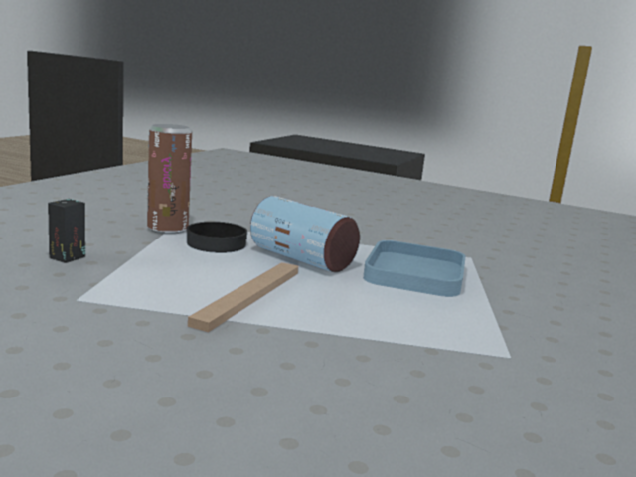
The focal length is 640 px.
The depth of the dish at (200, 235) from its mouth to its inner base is 1.6 cm.
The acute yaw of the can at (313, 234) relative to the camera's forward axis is 53°.
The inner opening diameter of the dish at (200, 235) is 7.0 cm.
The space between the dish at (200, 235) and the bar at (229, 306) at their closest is 7.7 cm.
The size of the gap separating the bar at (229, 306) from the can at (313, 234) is 1.7 cm.
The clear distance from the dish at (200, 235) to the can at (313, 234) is 0.8 cm.
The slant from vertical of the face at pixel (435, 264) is 89°.
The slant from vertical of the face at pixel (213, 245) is 3°.
